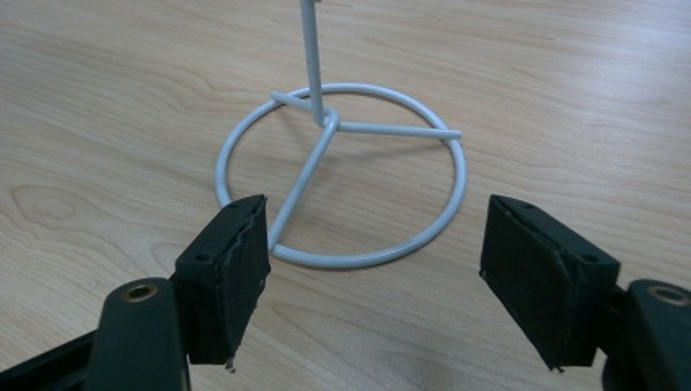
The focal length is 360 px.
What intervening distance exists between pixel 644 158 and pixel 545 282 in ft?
0.583

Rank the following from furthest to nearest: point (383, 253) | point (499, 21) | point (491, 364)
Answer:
point (499, 21) → point (383, 253) → point (491, 364)

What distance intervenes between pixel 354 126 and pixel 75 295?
150 millimetres

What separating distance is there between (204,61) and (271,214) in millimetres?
163

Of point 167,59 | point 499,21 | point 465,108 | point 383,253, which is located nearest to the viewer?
point 383,253

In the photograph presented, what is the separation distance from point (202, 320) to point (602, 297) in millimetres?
77

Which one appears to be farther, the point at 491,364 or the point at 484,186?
the point at 484,186

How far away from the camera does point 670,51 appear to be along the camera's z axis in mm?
266

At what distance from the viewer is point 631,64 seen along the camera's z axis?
256 mm

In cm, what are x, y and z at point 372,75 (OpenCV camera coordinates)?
(2.0, -8.5, 25.3)

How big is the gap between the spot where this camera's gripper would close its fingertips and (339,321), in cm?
5.5

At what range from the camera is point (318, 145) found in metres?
0.170

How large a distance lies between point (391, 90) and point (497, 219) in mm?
158

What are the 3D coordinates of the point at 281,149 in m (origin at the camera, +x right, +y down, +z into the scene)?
(-0.037, -0.027, 0.207)

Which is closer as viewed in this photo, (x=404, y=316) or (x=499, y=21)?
(x=404, y=316)

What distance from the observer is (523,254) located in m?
0.083

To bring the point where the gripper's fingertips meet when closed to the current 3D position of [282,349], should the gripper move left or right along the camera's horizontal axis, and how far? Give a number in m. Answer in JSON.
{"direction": "left", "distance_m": 0.033}

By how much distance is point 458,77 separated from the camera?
0.250 metres

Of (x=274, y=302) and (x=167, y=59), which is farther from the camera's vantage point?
(x=167, y=59)

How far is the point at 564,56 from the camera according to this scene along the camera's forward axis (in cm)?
26.6

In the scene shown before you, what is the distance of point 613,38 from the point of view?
0.280 meters

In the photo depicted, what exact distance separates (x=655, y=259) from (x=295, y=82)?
22.5 centimetres

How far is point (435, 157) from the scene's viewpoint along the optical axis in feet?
0.655

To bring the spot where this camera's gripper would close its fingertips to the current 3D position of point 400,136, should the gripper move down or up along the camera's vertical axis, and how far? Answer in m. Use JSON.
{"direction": "up", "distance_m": 0.042}

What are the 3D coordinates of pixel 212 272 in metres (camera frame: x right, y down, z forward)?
(-0.024, 0.014, 0.065)

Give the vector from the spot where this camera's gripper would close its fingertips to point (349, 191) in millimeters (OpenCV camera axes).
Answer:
(-6, -8, 73)

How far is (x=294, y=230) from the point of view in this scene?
170 mm
